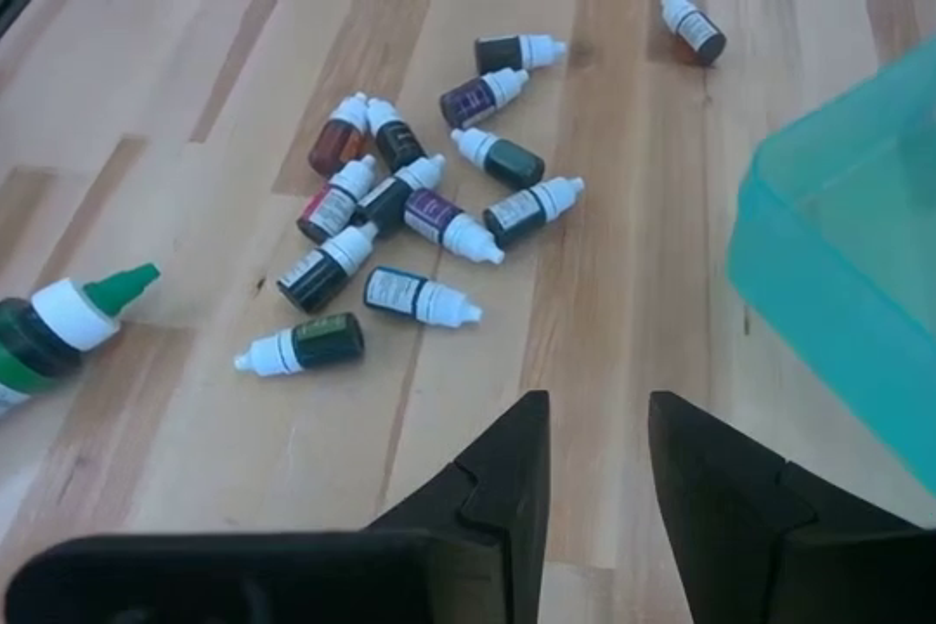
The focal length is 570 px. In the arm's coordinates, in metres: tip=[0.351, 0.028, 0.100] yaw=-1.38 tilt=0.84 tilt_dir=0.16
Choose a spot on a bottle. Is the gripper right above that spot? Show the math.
Bottle: at (49, 328)
Spot straight below the gripper: (563, 505)
Error right in the picture ≈ -0.194 m
Error up in the picture ≈ 0.058 m
Picture right, in the arm's axes = (cos(yaw), sin(yaw)) = (cos(-1.38), sin(-1.38)) = (0.190, -0.982)
Picture up, in the arm's axes = (-sin(yaw), cos(yaw)) = (0.982, 0.190)
Move = error right × picture right + error up × picture up = -0.194 × (0.190, -0.982) + 0.058 × (0.982, 0.190) = (0.020, 0.202) m
Target = tip + move = (0.351, 0.028) + (0.020, 0.202) = (0.371, 0.230) m
Distance to move = √(0.020² + 0.202²) = 0.203 m
Lined up (within 0.02 m)? 0.203 ≥ 0.02, so no
